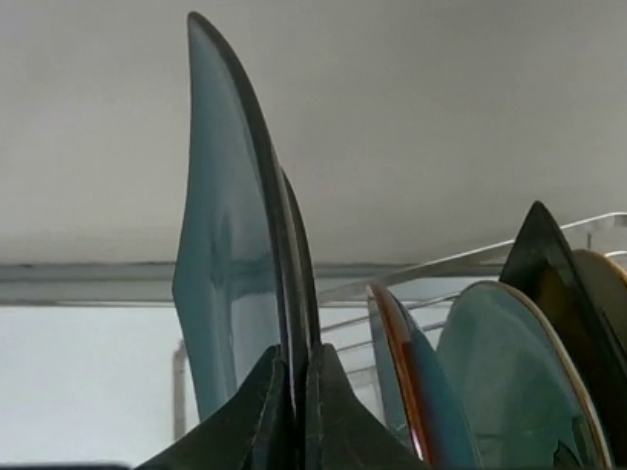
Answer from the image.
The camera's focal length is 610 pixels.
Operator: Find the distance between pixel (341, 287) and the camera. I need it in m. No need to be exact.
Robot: It's 0.52m away.
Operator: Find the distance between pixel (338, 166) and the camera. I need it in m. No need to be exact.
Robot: It's 0.44m away.
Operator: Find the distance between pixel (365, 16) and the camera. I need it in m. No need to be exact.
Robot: It's 0.34m away.
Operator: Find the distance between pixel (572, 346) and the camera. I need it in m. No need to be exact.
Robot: It's 0.23m away.
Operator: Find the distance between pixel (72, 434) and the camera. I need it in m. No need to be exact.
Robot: It's 0.50m away.
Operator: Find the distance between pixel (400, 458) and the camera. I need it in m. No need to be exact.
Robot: It's 0.08m away.
